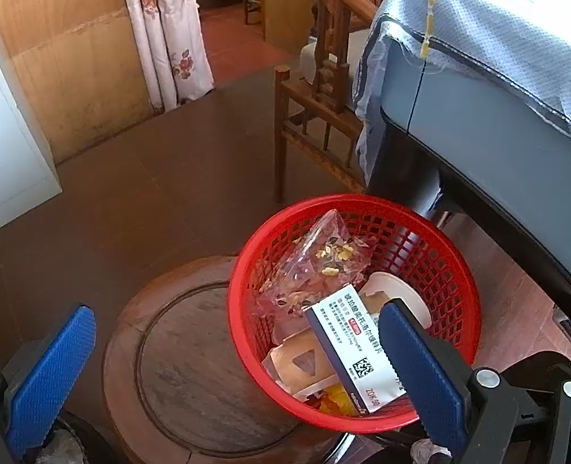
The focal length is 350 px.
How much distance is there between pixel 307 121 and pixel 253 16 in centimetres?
218.0

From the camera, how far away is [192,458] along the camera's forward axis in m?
0.331

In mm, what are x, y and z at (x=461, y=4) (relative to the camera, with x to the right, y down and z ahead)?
(118, -139, 166)

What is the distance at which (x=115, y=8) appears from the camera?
1.055 metres

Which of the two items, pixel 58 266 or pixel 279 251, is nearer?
pixel 279 251

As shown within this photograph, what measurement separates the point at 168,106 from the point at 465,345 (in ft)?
5.196

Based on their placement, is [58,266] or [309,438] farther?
[58,266]

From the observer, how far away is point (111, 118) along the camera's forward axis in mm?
1373

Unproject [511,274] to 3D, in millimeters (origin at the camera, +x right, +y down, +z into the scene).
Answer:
(698, 140, 908)

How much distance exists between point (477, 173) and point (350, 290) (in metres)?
0.133

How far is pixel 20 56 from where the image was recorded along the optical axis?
35.52 inches

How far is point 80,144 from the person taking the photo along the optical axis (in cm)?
133.4

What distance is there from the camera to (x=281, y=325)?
30.5cm

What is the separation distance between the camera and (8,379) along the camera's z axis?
0.059 m

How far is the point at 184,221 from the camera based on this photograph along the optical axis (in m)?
1.033

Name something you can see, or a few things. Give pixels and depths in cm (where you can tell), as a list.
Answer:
- white box (350, 353): 25.4 cm
- red basket (452, 273): 29.0 cm
- paper cup (397, 293)
- round stool (202, 387): 38.0 cm

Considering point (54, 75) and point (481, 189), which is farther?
point (54, 75)

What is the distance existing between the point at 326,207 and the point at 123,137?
1256 millimetres
